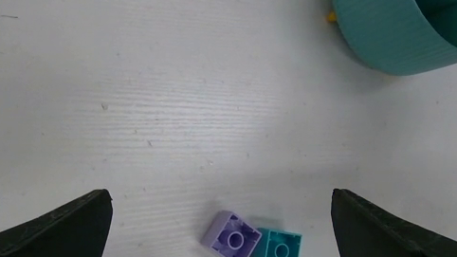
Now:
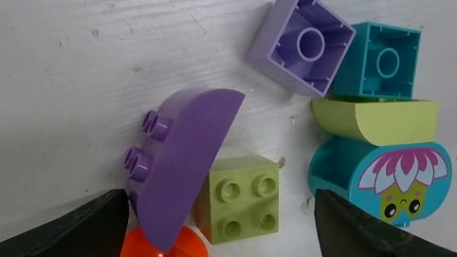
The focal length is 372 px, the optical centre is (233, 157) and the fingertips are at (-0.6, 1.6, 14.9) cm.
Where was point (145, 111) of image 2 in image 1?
out of view
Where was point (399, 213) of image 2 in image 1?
out of view
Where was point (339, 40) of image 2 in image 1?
[252, 238]
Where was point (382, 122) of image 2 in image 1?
out of view
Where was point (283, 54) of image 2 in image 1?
[219, 245]
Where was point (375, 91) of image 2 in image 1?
out of view
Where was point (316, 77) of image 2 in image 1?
out of view
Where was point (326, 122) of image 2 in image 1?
out of view
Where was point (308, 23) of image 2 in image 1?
[235, 228]
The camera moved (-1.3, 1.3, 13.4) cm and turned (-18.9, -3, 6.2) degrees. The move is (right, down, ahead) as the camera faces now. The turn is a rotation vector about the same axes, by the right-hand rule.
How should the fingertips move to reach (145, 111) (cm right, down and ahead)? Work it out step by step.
Same point in image 1: out of view, so can't triangulate
Depth by eye: about 15.1 cm
Right of the camera = (x - centre x) * depth / focal length = (145 - 233) * 15.1 / 372 = -3.6 cm
Down from the camera = (y - centre y) * depth / focal length = (111 - 157) * 15.1 / 372 = -1.9 cm
From the fingertips = (right, down, depth) - fingertips = (-3.6, -1.9, 15.1) - (-0.6, 1.6, 14.9) = (-3.0, -3.5, 0.2) cm
If I closed now, would that point be between the fingertips? no
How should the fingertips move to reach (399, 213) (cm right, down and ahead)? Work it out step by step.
Same point in image 1: out of view, so can't triangulate
Depth by eye: about 17.4 cm
Right of the camera = (x - centre x) * depth / focal length = (399 - 233) * 17.4 / 372 = 7.8 cm
Down from the camera = (y - centre y) * depth / focal length = (213 - 157) * 17.4 / 372 = 2.6 cm
From the fingertips = (right, down, depth) - fingertips = (7.8, 2.6, 17.4) - (-0.6, 1.6, 14.9) = (8.4, 1.0, 2.5) cm
If I closed now, would that point be between the fingertips? no
